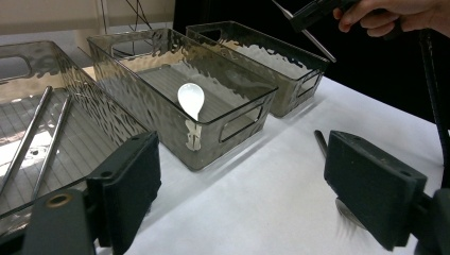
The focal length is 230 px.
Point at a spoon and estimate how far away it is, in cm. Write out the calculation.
Location: (191, 95)
Opposite edges: (178, 96), (202, 103)
Size in the image = √((202 - 178)² + (103 - 96)²) = 25 px
Actual size ≈ 3.9 cm
Depth = focal length × actual size / size in the image = 230 × 3.9 / 25 = 35.9 cm
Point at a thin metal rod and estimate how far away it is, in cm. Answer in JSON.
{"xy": [27, 138], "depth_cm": 26.6}
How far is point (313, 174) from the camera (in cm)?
30.9
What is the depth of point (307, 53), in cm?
47.6
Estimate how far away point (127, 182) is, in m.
0.07
